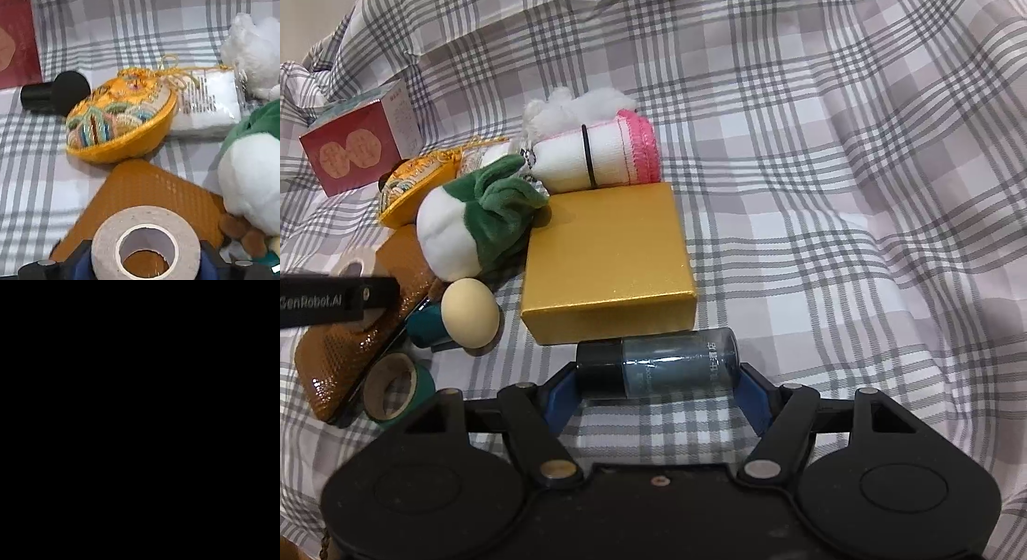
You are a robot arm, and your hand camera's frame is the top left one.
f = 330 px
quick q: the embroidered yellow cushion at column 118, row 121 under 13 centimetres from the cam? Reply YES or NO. NO.
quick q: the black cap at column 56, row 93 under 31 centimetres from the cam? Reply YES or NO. YES.
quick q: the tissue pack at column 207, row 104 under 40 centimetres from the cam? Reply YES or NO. YES.
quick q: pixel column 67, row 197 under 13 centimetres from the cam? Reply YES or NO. NO.
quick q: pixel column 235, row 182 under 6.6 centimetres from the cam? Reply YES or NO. NO.
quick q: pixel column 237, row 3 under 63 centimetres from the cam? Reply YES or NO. YES.
